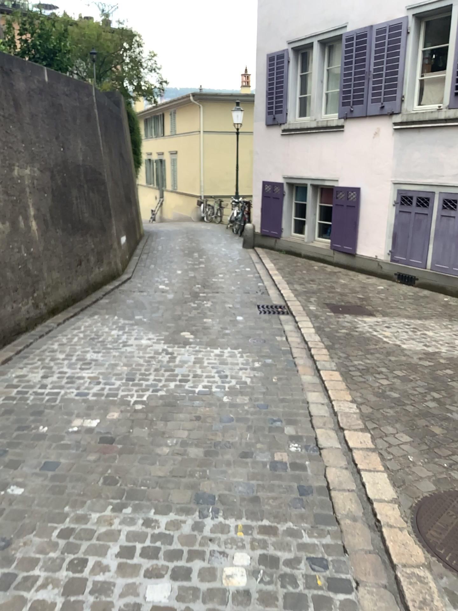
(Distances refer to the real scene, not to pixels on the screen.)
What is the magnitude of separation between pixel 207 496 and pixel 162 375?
165cm

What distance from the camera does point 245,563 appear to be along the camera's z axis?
6.82 ft

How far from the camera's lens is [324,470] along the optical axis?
9.16 ft

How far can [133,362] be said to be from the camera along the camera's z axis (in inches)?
169

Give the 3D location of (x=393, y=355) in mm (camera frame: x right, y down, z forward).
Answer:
(1500, 515, 4645)

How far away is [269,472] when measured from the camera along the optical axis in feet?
9.02

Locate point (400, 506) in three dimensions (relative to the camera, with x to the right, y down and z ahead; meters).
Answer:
(0.82, 0.99, 2.44)

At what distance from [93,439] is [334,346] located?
2.57 meters

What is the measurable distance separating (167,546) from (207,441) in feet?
3.03

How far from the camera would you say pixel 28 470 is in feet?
8.73

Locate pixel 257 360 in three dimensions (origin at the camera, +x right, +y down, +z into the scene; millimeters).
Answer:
(258, 537, 4469)

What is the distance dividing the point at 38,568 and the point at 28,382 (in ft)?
6.54

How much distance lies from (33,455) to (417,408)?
98.4 inches

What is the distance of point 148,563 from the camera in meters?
2.06

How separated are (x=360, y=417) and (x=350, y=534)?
3.78 feet

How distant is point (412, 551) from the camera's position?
2137mm

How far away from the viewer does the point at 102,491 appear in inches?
98.7

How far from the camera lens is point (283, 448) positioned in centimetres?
300
